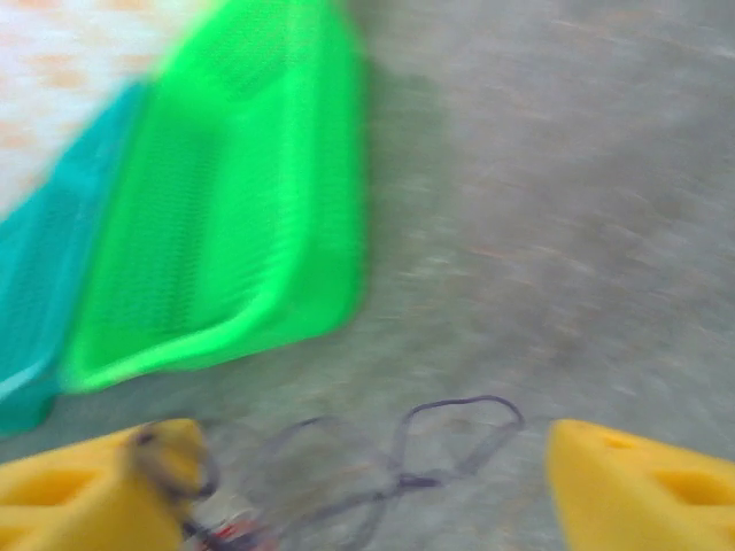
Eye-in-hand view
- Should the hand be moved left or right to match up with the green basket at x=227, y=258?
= left
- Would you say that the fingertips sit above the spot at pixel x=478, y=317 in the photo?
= no
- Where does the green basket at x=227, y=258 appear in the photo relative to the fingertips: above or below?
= above
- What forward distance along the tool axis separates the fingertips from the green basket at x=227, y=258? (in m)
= 0.321
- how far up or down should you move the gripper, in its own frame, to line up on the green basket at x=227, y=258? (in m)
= down by 0.103
